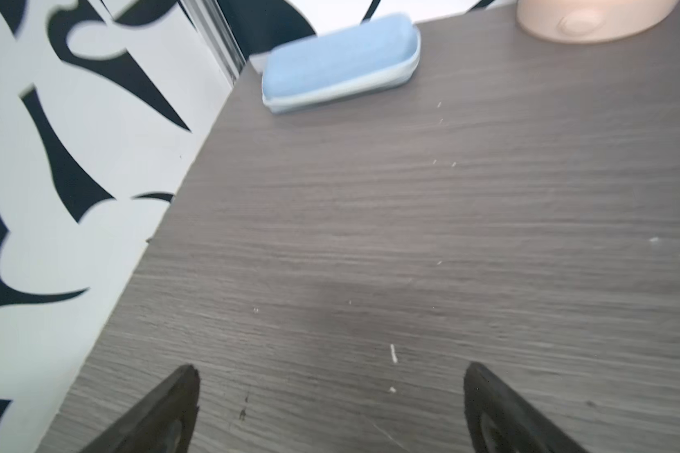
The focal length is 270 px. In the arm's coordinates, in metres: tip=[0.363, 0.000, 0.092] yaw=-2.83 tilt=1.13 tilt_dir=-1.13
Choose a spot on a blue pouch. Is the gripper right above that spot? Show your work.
Blue pouch: pixel (365, 57)
Going straight down, the gripper lands at: (356, 412)
Error right in the picture ≈ 0.043 m
Error up in the picture ≈ 0.286 m
Picture right, in the arm's axes = (cos(yaw), sin(yaw)) = (cos(-2.83), sin(-2.83)) = (-0.952, -0.307)
Picture up, in the arm's axes = (-sin(yaw), cos(yaw)) = (0.307, -0.952)
Move = error right * picture right + error up * picture up = 0.043 * (-0.952, -0.307) + 0.286 * (0.307, -0.952) = (0.047, -0.285) m
New position = tip + move = (0.363, 0.000) + (0.047, -0.285) = (0.410, -0.285) m
Distance to move = sqrt(0.047^2 + (-0.285)^2) = 0.289 m
Lined up (within 0.02 m)? 0.289 >= 0.02, so no
